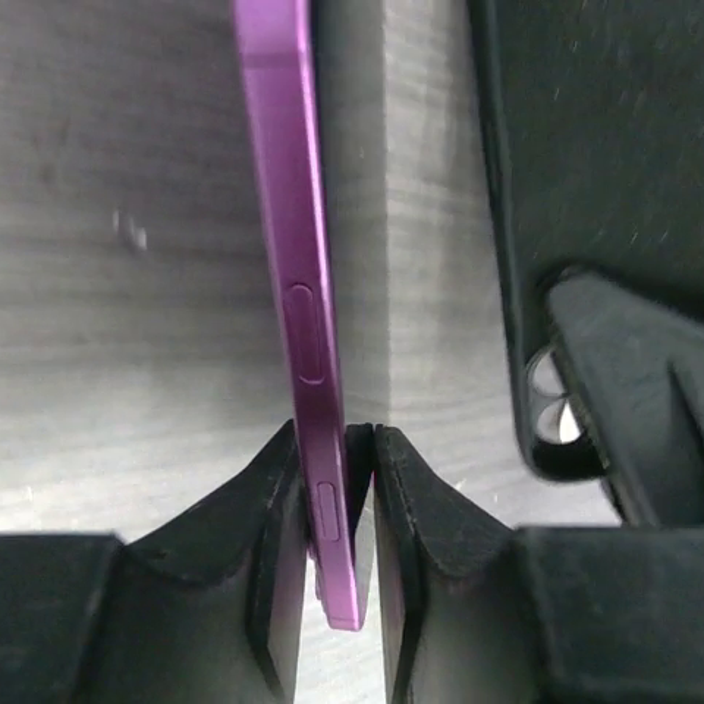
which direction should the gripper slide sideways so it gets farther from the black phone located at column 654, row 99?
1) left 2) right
1) left
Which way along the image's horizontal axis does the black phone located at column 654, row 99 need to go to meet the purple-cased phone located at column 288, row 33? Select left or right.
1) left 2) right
1) left
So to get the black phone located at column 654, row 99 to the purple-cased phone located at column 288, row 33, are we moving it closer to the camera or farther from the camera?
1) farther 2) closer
2) closer
